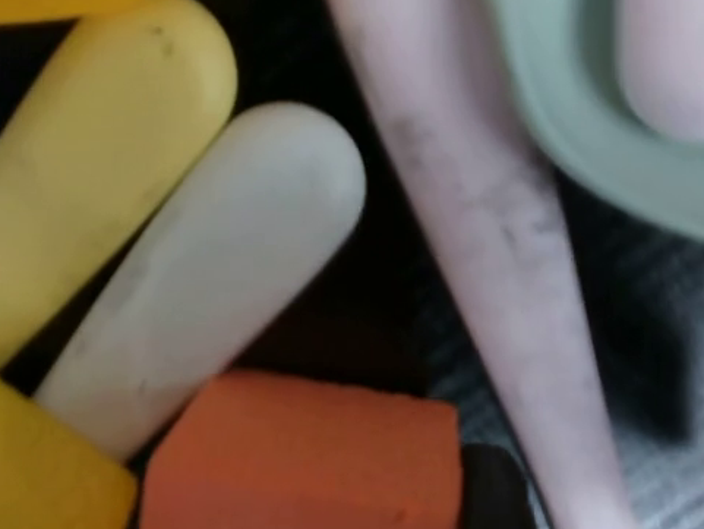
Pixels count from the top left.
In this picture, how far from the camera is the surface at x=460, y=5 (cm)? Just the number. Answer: 10.9
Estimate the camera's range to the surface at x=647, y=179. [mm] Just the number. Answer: 115
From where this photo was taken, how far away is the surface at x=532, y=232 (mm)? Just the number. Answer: 118
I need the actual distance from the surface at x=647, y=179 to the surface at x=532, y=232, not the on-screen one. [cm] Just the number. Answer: 1.6
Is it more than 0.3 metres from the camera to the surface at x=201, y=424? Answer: No.
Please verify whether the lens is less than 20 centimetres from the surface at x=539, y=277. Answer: Yes.
